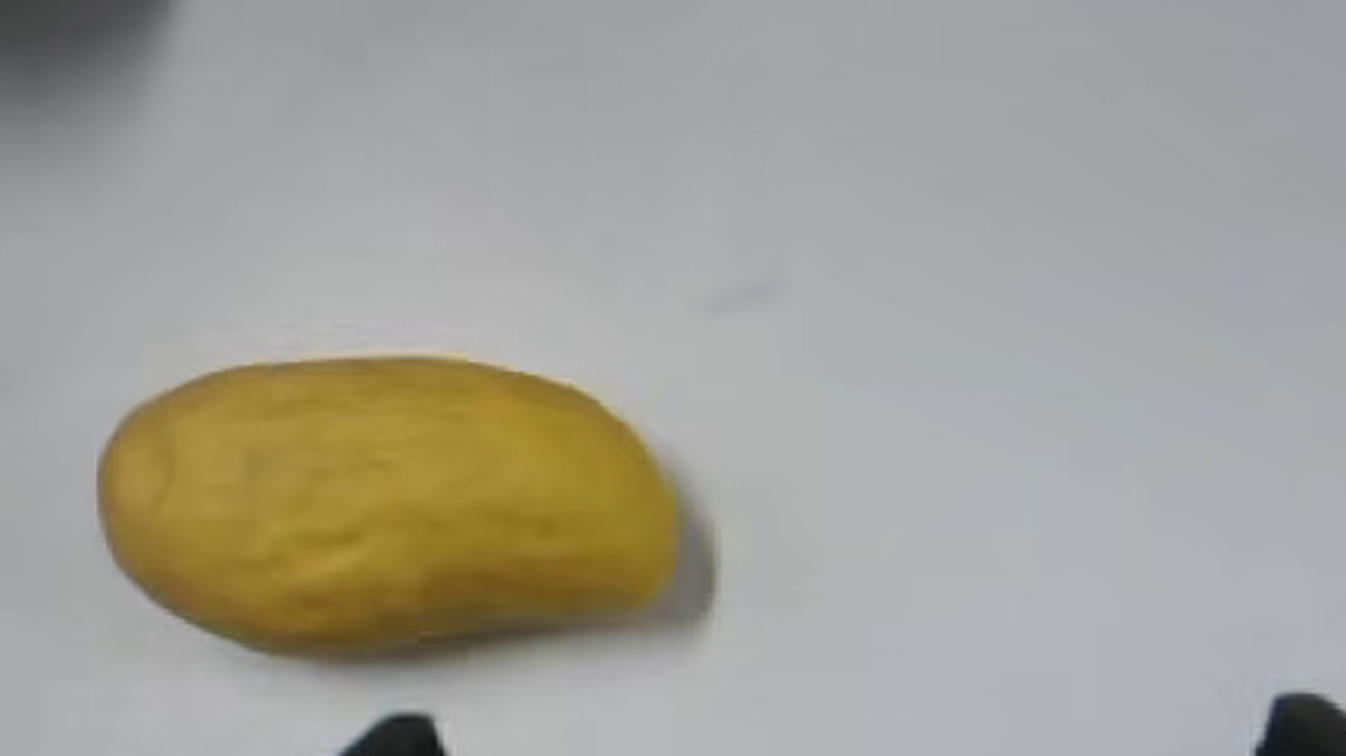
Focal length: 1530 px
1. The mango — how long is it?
0.12 m
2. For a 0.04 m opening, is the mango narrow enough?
no
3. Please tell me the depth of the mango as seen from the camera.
0.32 m
